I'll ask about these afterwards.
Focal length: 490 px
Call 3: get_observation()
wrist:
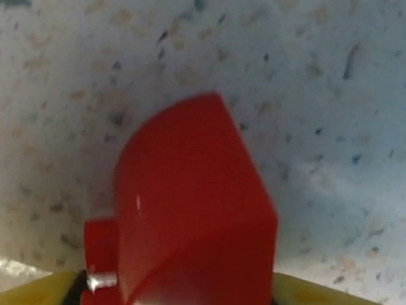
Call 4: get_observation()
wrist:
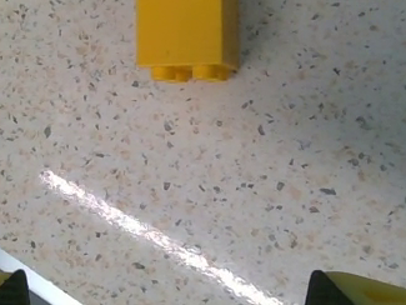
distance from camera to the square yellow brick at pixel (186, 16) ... 16.7 centimeters
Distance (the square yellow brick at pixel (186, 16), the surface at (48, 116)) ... 9.0 centimeters
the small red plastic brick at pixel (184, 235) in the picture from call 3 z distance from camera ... 5.7 centimeters
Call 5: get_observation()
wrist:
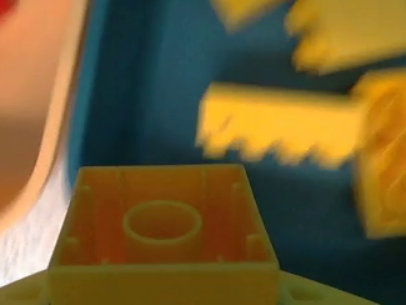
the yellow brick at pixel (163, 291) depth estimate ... 6.7 centimeters
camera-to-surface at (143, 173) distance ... 9.3 centimeters
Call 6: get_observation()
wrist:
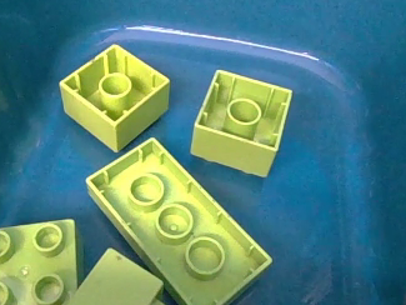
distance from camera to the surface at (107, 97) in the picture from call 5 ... 18.3 centimeters
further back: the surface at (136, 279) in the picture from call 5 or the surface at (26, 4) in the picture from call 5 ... The surface at (26, 4) in the picture from call 5
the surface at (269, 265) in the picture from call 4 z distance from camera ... 20.0 centimeters
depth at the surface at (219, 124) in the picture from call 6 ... 19.6 centimeters
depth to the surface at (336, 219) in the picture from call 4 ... 19.2 centimeters
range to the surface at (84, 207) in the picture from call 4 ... 21.9 centimeters
